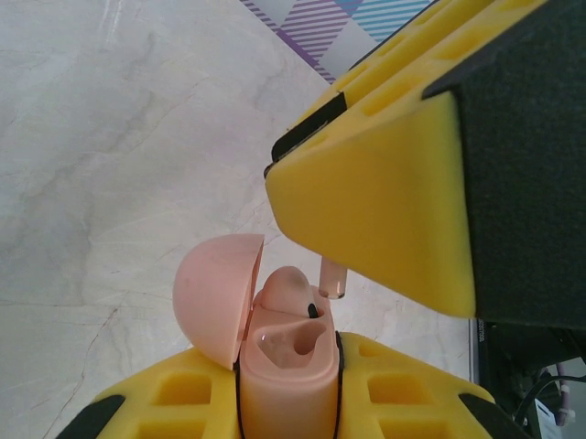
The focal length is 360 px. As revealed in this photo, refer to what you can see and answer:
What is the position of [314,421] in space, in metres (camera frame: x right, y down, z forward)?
(0.005, 0.036, 0.064)

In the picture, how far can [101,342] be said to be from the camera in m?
0.184

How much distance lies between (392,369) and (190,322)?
39 mm

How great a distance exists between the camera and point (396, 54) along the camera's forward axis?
7.8 cm

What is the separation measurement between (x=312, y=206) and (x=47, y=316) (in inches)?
6.89

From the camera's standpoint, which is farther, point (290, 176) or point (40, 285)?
point (40, 285)

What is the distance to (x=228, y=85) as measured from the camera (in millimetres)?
393

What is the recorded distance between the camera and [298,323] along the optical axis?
0.078 m

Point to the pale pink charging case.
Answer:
(281,366)

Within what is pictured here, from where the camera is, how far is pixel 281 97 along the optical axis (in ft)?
1.465

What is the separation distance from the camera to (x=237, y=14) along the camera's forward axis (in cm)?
51.6

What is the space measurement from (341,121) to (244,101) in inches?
13.97

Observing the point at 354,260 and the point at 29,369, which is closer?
the point at 354,260

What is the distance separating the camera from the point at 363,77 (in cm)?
8.0

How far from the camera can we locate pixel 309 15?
0.593 metres

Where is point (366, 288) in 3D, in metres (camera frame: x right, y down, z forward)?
(0.072, 0.062, 0.329)

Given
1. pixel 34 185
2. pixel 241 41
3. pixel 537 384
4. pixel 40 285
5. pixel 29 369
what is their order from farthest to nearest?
1. pixel 241 41
2. pixel 537 384
3. pixel 34 185
4. pixel 40 285
5. pixel 29 369
